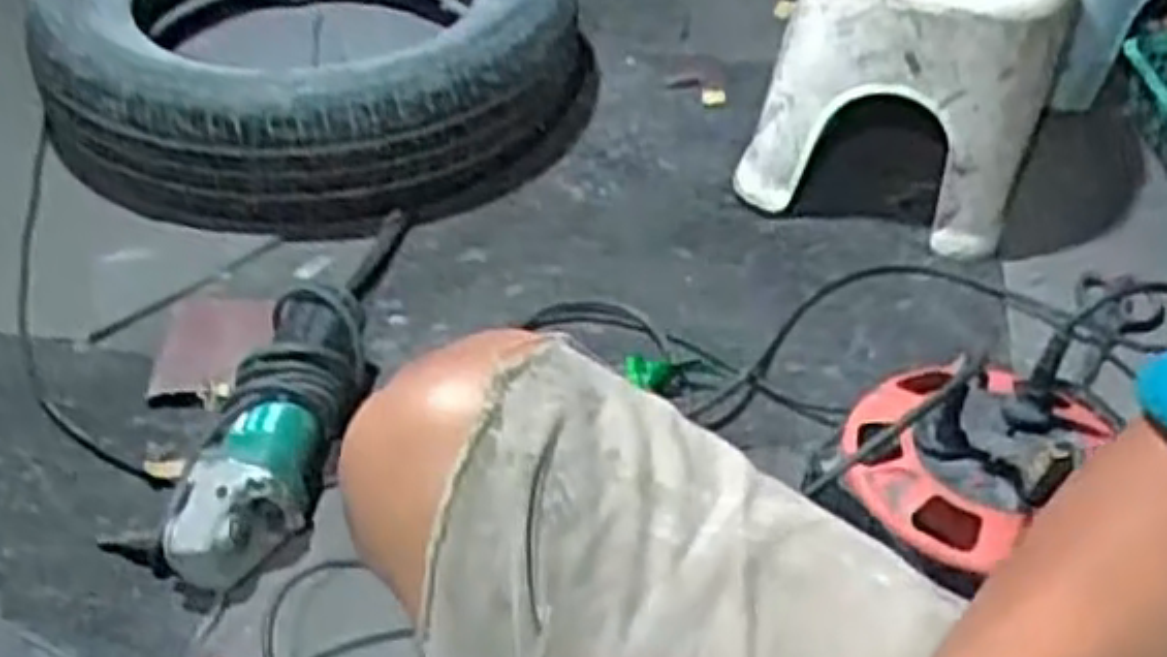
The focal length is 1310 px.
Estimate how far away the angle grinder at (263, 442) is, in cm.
99.3
